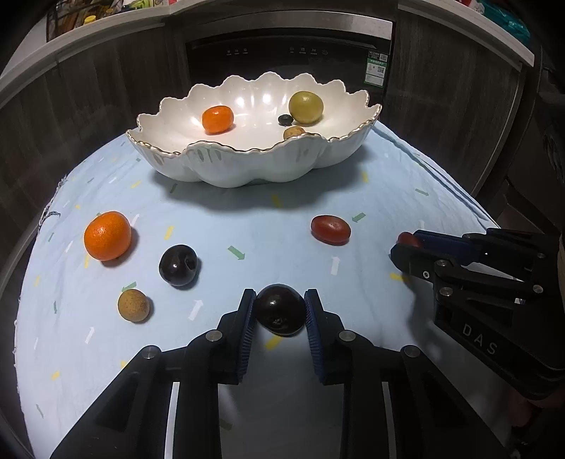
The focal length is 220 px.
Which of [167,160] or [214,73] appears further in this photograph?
[214,73]

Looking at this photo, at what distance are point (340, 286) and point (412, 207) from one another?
11.5 centimetres

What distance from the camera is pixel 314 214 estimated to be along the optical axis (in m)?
0.176

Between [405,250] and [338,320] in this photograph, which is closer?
[338,320]

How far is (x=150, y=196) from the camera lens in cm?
19.9

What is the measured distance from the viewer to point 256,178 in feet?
0.544

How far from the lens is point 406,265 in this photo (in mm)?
130

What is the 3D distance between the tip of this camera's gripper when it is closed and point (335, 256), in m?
0.051

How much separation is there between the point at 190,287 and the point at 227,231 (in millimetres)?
53

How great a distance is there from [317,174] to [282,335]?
0.156 m

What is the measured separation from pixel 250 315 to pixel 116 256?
0.129 m

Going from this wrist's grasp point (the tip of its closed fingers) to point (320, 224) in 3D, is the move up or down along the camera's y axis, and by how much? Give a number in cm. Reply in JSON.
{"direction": "up", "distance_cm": 4.7}

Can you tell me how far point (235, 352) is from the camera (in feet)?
0.235

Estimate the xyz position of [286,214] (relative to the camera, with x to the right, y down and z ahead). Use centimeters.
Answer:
(0.6, -2.2, 17.7)

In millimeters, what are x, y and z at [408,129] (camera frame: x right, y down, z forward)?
(306, -264, 395)

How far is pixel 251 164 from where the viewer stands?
0.140 meters

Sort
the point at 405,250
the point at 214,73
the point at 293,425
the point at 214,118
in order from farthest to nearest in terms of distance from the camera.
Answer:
the point at 214,73 > the point at 214,118 > the point at 405,250 > the point at 293,425

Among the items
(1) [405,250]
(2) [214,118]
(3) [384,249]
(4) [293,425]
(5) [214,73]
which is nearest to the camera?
(4) [293,425]

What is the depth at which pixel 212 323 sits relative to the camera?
123mm

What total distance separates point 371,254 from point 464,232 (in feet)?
0.382

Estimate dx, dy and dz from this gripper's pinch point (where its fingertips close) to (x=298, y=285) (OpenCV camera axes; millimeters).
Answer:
(13, -7, 7)

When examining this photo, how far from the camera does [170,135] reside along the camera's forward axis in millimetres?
238

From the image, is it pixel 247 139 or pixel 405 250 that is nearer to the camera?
pixel 405 250

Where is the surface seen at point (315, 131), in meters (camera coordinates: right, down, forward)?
(0.049, -0.145, 0.258)

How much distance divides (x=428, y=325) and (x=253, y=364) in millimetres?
115

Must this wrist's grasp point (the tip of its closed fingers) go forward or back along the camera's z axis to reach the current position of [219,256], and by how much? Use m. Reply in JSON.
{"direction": "forward", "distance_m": 0.022}

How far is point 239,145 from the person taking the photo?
24.1 cm
